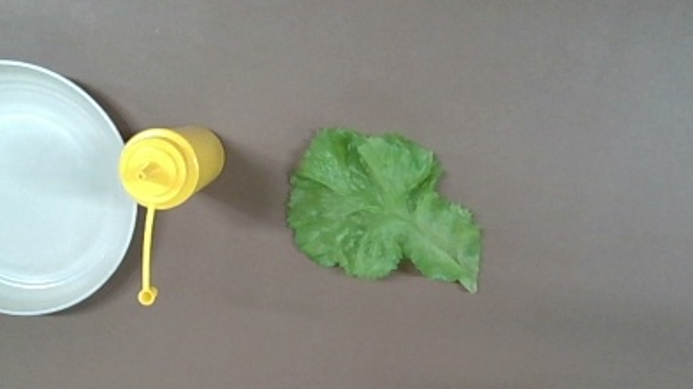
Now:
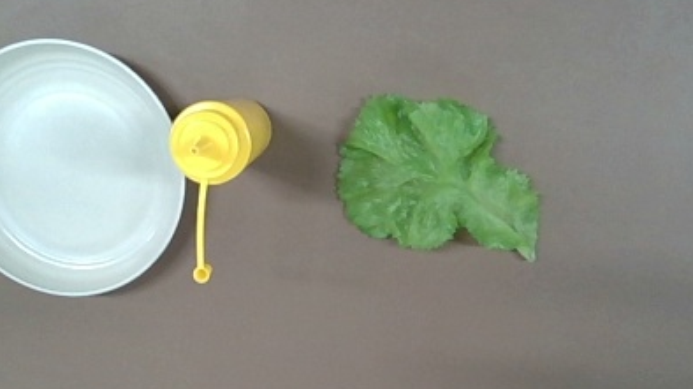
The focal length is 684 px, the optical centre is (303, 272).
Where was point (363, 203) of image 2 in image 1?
[311, 231]
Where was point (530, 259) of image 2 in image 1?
[472, 291]
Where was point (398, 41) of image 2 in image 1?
[348, 77]
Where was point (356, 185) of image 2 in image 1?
[305, 214]
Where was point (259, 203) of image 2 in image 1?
[209, 228]
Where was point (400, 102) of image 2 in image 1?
[349, 136]
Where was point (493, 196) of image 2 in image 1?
[437, 228]
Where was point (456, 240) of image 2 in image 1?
[400, 270]
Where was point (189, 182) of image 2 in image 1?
[138, 205]
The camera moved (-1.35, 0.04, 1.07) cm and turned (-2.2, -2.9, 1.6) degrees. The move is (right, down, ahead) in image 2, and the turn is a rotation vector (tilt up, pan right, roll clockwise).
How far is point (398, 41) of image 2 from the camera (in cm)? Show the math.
In image 1: (348, 77)
Lens distortion: small
Without the rotation = (348, 77) rotated by (2.2, 2.9, -1.6) degrees = (378, 46)
Parallax in x = 378 - 398 = -20 px
Pixels from centre = 378 - 303 = 75 px
Depth = (focal length × move right - pixels from centre × move ahead) / parallax = (684 × (-1.35) - 75 × 1.07) / (-20) = (-923.4 - 80.25) / (-20) = -1003.65 / (-20) = 50.2 cm
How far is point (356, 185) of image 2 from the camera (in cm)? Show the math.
In image 1: (305, 214)
Lens distortion: small
Without the rotation = (305, 214) rotated by (2.2, 2.9, -1.6) degrees = (338, 187)
Parallax in x = 338 - 356 = -18 px
Pixels from centre = 338 - 303 = 35 px
Depth = (focal length × move right - pixels from centre × move ahead) / parallax = (684 × (-1.35) - 35 × 1.07) / (-18) = (-923.4 - 37.45) / (-18) = -960.85 / (-18) = 53.4 cm
